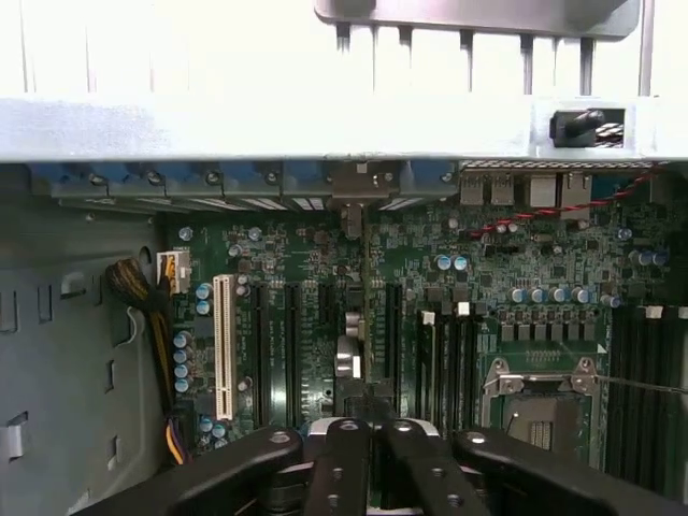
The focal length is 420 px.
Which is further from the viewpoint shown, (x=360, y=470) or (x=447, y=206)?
(x=447, y=206)

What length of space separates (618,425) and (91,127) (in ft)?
1.054

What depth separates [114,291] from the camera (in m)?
0.188

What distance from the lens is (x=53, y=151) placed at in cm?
10.4

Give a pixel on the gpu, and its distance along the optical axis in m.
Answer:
[353,355], 0.196 m

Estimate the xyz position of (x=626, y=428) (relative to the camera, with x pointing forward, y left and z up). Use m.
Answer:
(0.269, -0.182, -0.106)

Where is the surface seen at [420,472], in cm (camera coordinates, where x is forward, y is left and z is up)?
(8.5, -1.6, -4.2)

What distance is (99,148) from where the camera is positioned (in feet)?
0.343

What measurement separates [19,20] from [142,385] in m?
0.235

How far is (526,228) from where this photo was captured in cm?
25.9

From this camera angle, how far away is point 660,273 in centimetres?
26.3

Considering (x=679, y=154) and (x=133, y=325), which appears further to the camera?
(x=133, y=325)

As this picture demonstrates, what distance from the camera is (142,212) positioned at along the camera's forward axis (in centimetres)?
21.5

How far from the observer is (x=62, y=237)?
0.165 meters

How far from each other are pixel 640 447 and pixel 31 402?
1.092 ft

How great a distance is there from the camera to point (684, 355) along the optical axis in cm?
26.8

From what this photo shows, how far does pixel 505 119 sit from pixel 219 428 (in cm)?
23.5

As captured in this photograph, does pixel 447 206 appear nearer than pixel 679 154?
No
